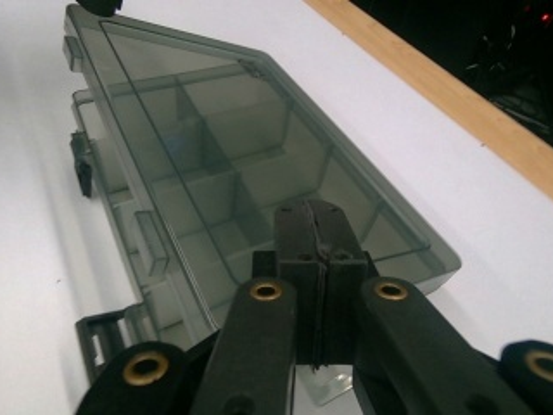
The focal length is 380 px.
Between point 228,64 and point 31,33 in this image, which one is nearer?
point 228,64

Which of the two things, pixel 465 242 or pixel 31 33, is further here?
pixel 31 33

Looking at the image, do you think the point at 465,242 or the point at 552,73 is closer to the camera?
the point at 465,242

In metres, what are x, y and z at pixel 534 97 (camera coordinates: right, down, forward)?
(1.167, -0.496, 1.691)

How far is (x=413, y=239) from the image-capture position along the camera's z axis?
0.615 feet

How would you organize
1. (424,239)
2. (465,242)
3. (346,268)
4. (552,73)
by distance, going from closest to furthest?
(346,268), (424,239), (465,242), (552,73)

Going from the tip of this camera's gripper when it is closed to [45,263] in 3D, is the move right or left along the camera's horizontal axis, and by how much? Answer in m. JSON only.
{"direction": "left", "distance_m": 0.129}

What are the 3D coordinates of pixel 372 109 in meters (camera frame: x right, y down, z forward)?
(0.084, -0.086, 0.330)

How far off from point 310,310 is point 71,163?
222 millimetres

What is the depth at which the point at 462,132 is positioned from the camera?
32.5 cm

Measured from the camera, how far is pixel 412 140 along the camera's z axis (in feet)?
1.010

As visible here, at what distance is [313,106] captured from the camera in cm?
24.8

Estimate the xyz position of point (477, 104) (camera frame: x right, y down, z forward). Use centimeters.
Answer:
(21.4, -10.9, 39.8)

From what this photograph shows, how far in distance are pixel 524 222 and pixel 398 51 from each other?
0.276 meters

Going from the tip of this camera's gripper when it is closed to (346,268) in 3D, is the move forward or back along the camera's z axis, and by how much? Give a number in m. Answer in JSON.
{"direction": "back", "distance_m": 0.035}

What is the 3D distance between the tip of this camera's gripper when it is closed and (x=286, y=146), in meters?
0.154

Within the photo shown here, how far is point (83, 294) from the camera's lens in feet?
0.617

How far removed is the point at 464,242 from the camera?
0.245 meters

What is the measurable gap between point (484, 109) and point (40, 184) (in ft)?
1.342

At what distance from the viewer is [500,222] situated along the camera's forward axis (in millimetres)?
262

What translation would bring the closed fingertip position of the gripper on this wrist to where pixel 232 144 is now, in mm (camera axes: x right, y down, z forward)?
(-37, -48, 132)

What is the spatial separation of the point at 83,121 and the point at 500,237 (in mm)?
271

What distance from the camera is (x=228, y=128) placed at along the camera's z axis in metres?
0.244

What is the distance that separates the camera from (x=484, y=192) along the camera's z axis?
0.917 feet

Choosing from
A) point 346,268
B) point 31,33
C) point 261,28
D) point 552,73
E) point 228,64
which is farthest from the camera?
point 552,73

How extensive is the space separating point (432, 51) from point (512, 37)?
0.386 meters

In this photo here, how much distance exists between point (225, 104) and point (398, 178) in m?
0.135
